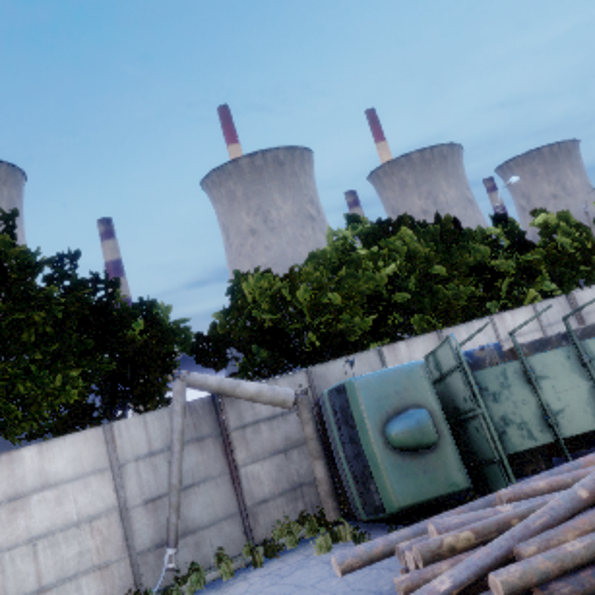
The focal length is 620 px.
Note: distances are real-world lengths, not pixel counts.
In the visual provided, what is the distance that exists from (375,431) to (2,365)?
29.5ft

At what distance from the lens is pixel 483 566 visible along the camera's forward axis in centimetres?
978

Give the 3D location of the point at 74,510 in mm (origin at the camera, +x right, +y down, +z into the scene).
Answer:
(-4926, 4557, 13911)

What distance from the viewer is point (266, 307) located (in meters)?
20.7

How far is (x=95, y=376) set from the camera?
2373cm

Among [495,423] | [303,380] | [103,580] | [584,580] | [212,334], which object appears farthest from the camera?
[212,334]

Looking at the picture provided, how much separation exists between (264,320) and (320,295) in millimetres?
2850

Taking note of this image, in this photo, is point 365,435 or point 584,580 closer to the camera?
point 584,580

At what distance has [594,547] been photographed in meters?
9.58

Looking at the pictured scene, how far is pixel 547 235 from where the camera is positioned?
164 ft

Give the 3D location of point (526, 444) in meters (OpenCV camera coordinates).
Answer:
(5.35, 3.38, 16.16)

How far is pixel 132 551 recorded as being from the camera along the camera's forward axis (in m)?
14.4

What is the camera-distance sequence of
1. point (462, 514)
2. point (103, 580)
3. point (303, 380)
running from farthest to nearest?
point (303, 380)
point (103, 580)
point (462, 514)

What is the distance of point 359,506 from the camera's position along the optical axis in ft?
48.8

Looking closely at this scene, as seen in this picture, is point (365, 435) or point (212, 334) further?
point (212, 334)

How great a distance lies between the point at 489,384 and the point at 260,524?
6.65 metres

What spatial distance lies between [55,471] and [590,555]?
10.3 meters

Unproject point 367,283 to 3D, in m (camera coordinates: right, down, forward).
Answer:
(2.38, -0.60, 22.74)

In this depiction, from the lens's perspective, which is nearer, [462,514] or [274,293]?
[462,514]

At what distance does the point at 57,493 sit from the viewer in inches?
543

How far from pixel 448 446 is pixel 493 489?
1.47 meters

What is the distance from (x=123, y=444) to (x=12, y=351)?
12.4 ft

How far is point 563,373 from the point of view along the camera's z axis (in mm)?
16713
